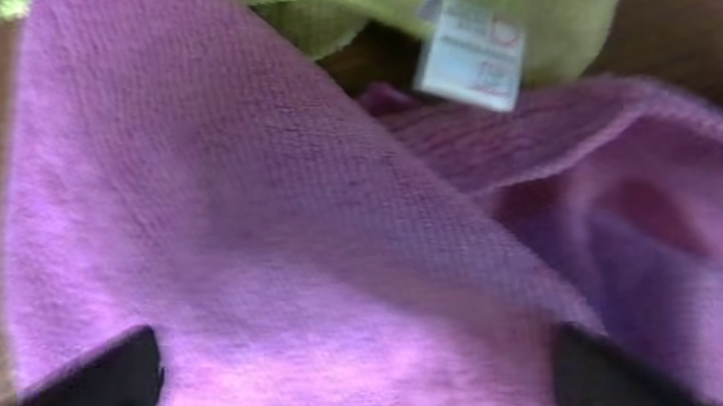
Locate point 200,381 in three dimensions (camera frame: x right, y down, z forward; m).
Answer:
(-0.042, 0.046, 0.118)

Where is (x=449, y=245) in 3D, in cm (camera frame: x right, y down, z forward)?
(1.9, 0.9, 10.1)

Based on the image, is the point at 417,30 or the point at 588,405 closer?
the point at 588,405

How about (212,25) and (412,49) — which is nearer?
(212,25)

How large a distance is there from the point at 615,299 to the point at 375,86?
0.097 metres

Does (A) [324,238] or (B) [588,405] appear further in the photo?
(A) [324,238]

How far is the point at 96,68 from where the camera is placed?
10.0cm

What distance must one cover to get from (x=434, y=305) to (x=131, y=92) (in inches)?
3.32

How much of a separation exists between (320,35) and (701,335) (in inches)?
5.29

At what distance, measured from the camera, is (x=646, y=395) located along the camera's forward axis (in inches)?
2.65

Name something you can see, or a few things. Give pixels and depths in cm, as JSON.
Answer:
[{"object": "small white label", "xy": [468, 61], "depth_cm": 10.0}]

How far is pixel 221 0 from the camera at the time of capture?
105mm

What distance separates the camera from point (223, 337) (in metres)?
0.113

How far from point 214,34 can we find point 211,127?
0.022 meters

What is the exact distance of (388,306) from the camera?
0.363ft

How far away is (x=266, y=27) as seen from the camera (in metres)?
0.108

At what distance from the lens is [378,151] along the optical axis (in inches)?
3.97

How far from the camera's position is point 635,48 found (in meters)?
0.142
